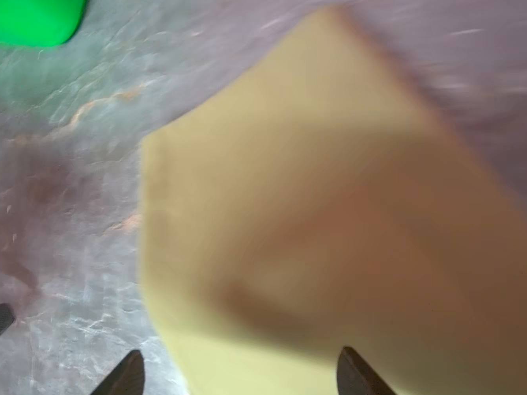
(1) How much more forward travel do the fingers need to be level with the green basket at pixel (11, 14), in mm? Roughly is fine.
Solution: ~188 mm
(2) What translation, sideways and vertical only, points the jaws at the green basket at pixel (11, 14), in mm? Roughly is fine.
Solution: 171 mm left; 124 mm up
